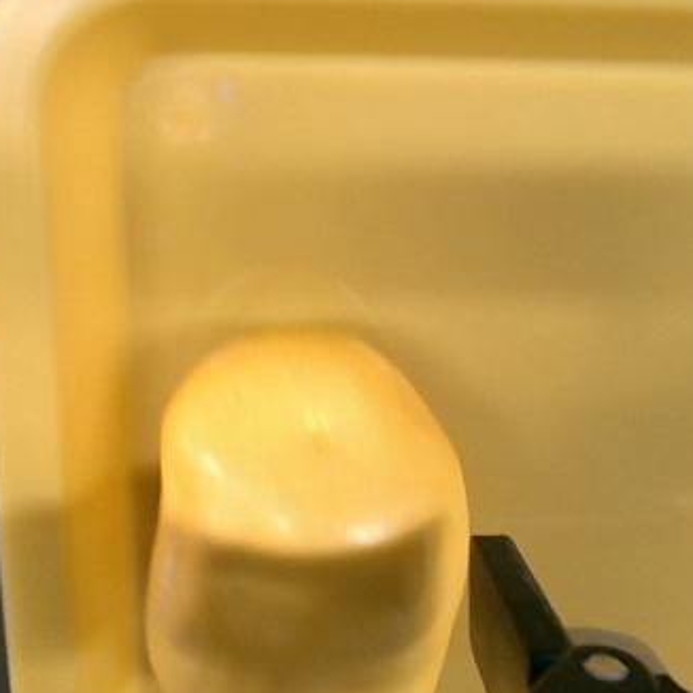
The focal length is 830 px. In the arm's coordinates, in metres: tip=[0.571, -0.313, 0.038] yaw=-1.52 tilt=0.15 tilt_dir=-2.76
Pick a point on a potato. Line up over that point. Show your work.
Potato: at (307, 570)
Going straight down, the gripper lands at: (233, 592)
Gap right in the image: about 0.014 m
Gap up in the image: about 0.005 m
Image right, in the arm's axes = (cos(yaw), sin(yaw)) = (cos(-1.52), sin(-1.52)) = (0.051, -0.999)
Image up, in the arm's axes = (-sin(yaw), cos(yaw)) = (0.999, 0.051)
Move = gap right * image right + gap up * image up = 0.014 * (0.051, -0.999) + 0.005 * (0.999, 0.051) = (0.006, -0.014) m
Target = tip + move = (0.571, -0.313) + (0.006, -0.014) = (0.577, -0.327) m
Distance to move = sqrt(0.006^2 + (-0.014)^2) = 0.015 m
Lined up already (within 0.02 m)? 0.015 < 0.02, so yes
